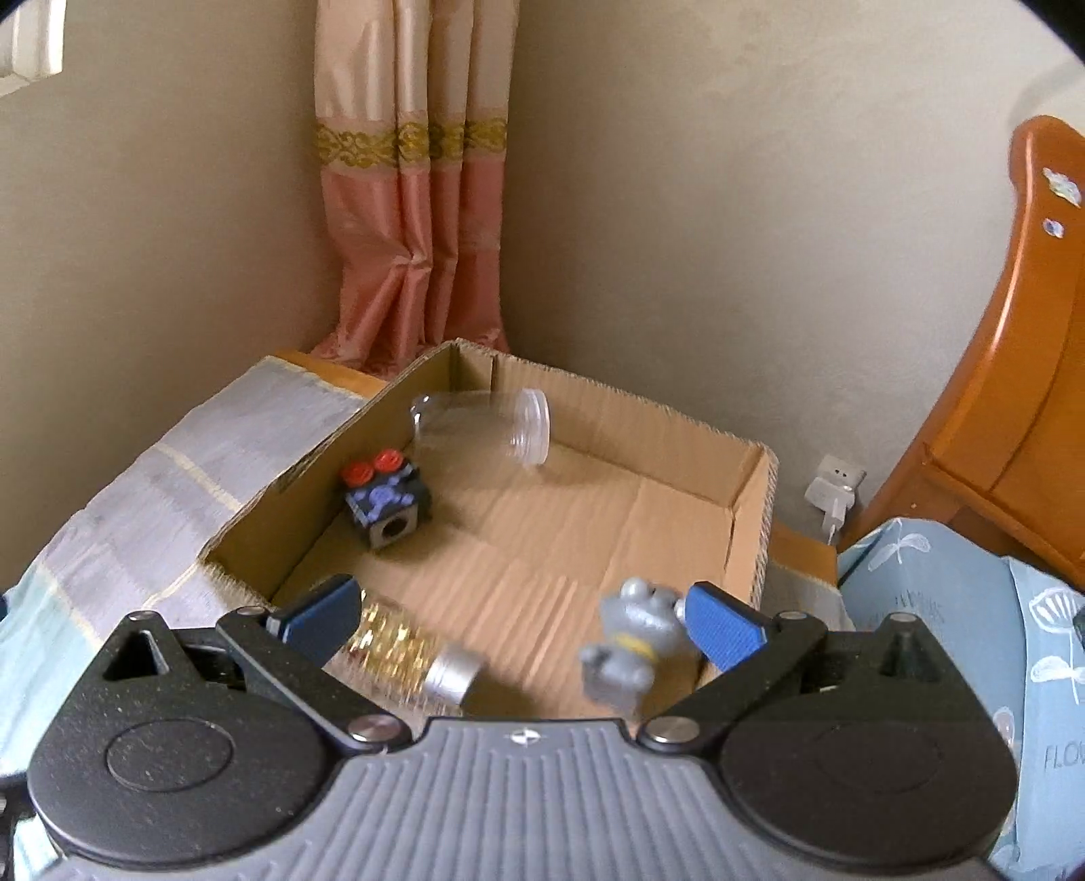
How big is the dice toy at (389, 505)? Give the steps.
Real size ≈ 5.2 cm
Endpoints: (367, 461), (405, 535)
Size in the image = √((405 - 367)² + (535 - 461)²) = 83 px
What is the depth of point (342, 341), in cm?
70.6
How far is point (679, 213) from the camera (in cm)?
69.5
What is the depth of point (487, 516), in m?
0.34
